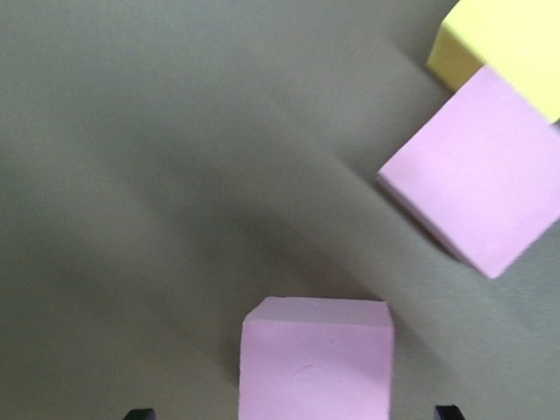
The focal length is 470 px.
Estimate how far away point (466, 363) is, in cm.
24.6
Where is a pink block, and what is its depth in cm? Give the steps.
Pixel: (488, 174)
Endpoints: (432, 118), (545, 229)
Size in the image = √((545 − 432)² + (229 − 118)²) = 158 px
Actual size ≈ 6.2 cm
Distance = focal length × actual size / size in the image = 470 × 6.2 / 158 = 18.4 cm
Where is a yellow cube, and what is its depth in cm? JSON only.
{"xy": [553, 16], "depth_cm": 17.7}
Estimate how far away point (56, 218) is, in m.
0.261
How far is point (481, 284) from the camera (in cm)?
24.3
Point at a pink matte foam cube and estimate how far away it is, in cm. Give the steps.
Pixel: (315, 353)
Endpoints: (240, 376), (390, 384)
Size in the image = √((390 − 240)² + (384 − 376)²) = 150 px
Actual size ≈ 6.2 cm
Distance = focal length × actual size / size in the image = 470 × 6.2 / 150 = 19.4 cm
